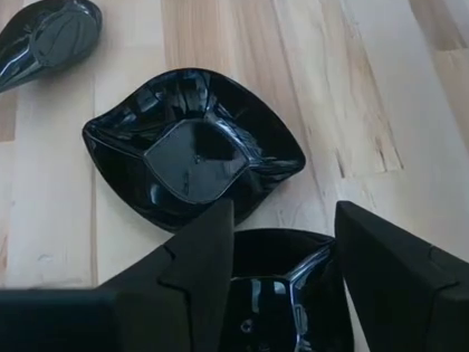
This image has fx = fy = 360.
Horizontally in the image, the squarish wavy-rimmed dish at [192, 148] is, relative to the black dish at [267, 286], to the left.
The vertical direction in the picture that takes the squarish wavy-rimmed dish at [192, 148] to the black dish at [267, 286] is down.
